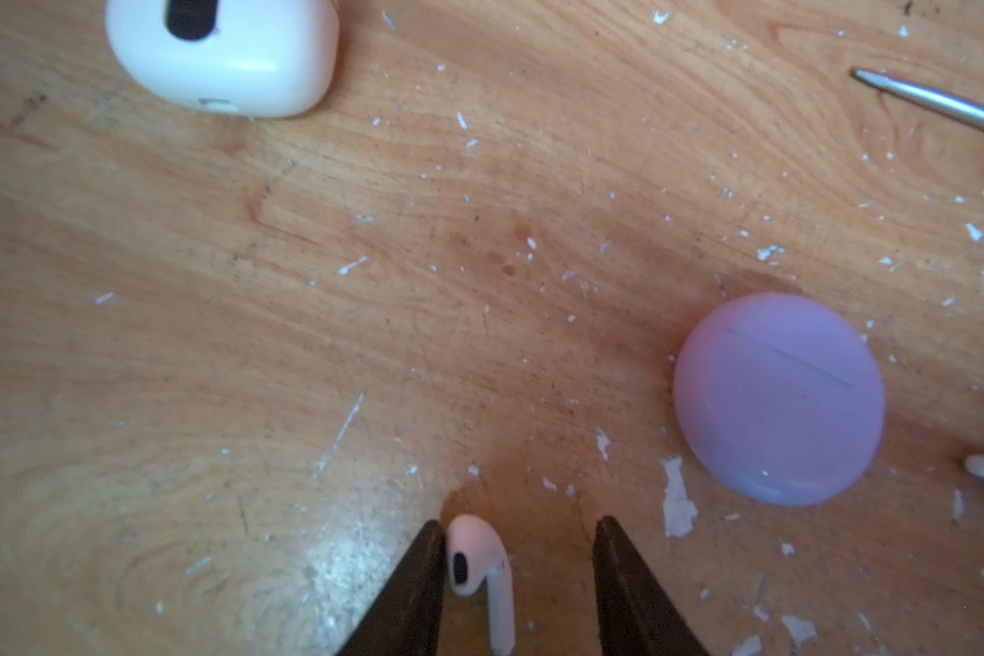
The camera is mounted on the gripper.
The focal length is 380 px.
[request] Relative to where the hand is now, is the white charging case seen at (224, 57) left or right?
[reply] left
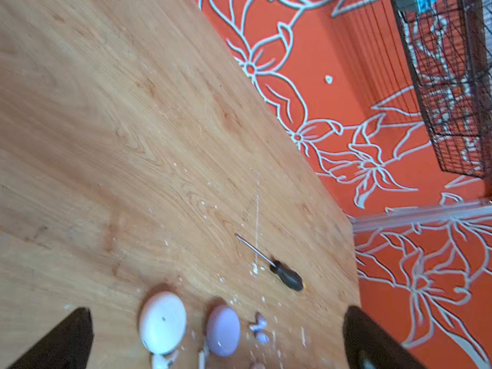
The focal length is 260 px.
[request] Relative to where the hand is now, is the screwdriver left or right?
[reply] right
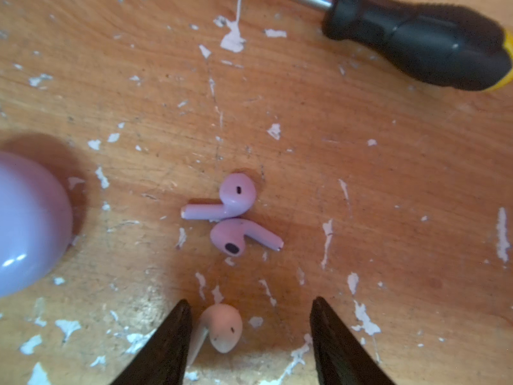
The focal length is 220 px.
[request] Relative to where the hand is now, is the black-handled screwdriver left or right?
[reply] right
